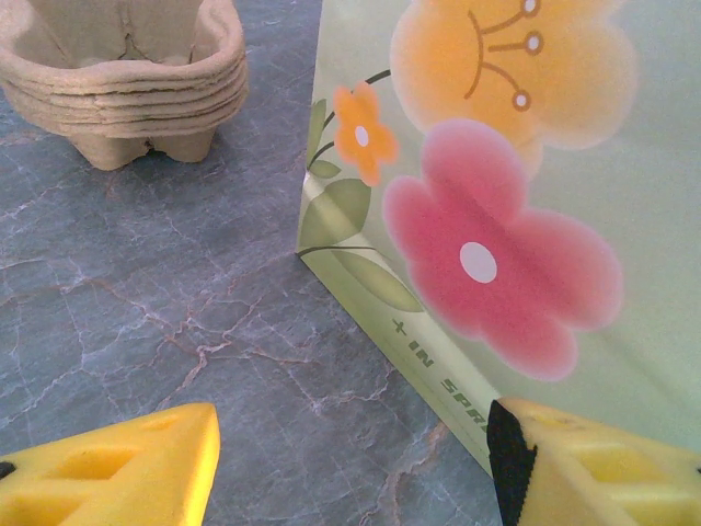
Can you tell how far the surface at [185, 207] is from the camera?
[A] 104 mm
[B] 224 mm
[B]
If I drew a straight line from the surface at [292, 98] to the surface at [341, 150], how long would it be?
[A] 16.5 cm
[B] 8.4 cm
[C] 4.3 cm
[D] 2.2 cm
[A]
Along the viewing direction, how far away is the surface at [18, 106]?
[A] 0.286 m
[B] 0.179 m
[B]
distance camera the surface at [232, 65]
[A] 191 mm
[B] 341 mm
[A]
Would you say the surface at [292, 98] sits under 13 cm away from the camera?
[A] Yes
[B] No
[B]
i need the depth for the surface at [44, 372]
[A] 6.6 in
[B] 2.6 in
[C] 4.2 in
[A]
